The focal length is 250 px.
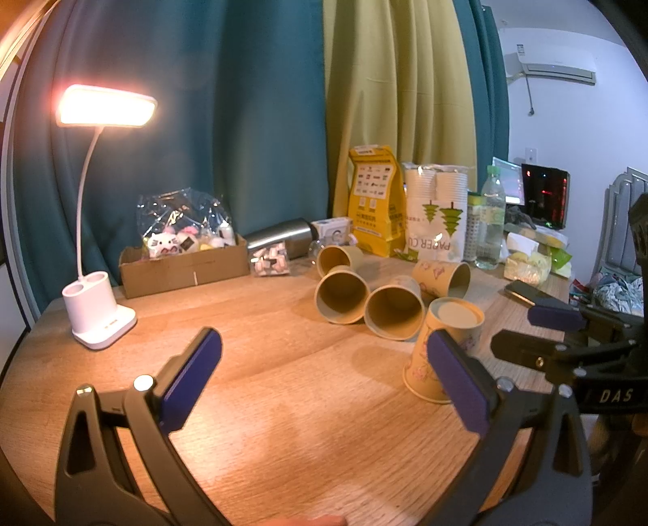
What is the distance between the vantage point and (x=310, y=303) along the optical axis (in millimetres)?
406

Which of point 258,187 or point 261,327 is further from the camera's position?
point 258,187

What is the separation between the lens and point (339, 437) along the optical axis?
6.71 inches

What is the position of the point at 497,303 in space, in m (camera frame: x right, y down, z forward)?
(0.298, 0.061, 0.346)

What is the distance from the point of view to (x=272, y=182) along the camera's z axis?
56.5 centimetres

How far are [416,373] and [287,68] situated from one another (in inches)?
25.97

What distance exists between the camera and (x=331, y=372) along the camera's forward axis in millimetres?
250

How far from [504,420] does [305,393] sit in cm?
20.3

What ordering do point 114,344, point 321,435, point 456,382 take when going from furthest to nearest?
1. point 114,344
2. point 321,435
3. point 456,382

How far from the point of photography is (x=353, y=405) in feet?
0.672

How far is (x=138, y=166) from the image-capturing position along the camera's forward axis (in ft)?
1.341

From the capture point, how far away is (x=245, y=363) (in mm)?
257

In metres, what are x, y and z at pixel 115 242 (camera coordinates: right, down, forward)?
(-0.480, -0.057, 0.436)

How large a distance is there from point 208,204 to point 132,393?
0.547 meters

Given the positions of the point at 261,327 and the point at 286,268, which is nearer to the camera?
the point at 261,327

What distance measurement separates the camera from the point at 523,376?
0.648 ft

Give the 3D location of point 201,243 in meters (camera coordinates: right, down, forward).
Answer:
(-0.251, -0.049, 0.483)

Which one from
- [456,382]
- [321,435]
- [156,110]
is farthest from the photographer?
[156,110]

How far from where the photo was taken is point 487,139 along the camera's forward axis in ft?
3.714

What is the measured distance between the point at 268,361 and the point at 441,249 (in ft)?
1.413

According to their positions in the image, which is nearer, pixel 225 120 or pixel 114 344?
pixel 114 344

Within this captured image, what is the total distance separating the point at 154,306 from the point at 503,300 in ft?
2.019

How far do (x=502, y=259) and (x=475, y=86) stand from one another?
1320 mm
